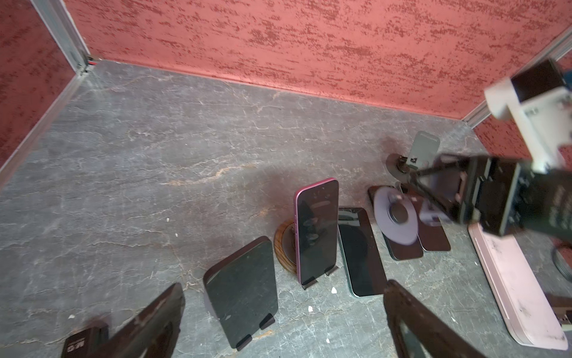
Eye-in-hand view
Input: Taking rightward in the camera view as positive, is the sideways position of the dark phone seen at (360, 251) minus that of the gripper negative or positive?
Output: positive
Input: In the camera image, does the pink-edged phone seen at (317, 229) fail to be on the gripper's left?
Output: yes
